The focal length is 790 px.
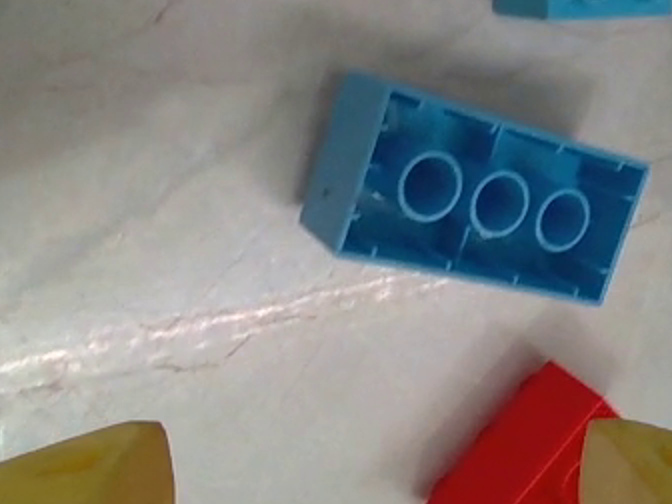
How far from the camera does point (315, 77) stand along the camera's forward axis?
149mm

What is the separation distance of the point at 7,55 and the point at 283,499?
0.356 ft

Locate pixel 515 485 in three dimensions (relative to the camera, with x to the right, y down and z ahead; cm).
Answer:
(3.9, 5.0, 17.5)

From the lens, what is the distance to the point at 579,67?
171 mm

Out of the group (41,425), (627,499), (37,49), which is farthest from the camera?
(41,425)

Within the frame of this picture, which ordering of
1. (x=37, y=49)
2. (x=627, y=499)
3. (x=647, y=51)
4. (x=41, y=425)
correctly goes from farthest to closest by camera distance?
1. (x=647, y=51)
2. (x=41, y=425)
3. (x=37, y=49)
4. (x=627, y=499)

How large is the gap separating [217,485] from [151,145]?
74 mm

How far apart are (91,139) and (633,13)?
10.6 cm

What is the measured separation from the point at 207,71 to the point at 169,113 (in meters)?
0.010

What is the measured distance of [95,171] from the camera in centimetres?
14.0

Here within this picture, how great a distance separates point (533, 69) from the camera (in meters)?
0.167

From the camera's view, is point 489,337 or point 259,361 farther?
point 489,337

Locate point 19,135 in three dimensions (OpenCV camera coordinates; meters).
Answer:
(-0.053, -0.020, 0.133)

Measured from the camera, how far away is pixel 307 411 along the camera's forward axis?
173mm

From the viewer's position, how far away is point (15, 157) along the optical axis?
134 mm

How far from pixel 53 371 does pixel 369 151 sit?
0.235 ft

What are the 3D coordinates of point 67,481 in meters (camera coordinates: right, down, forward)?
(-0.025, 0.022, 0.078)

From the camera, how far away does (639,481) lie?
0.076 meters

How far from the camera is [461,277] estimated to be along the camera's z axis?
5.80 inches

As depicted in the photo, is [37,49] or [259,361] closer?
[37,49]

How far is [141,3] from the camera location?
133 millimetres

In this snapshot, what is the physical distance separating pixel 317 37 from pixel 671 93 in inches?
3.66

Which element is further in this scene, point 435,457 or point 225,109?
point 435,457
